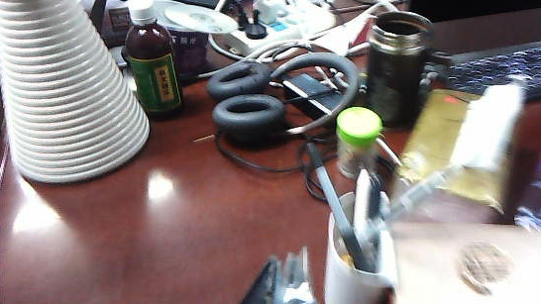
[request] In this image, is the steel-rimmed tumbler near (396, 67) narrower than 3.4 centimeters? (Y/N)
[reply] N
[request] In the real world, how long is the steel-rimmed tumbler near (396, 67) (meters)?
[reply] roughly 0.162 meters
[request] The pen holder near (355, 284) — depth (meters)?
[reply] roughly 0.367 meters
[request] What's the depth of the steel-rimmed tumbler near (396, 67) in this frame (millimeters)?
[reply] roughly 585 millimeters
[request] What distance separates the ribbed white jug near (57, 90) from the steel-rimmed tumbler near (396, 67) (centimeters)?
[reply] roughly 40.7 centimeters
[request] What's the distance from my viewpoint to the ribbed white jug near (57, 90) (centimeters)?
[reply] roughly 52.1 centimeters
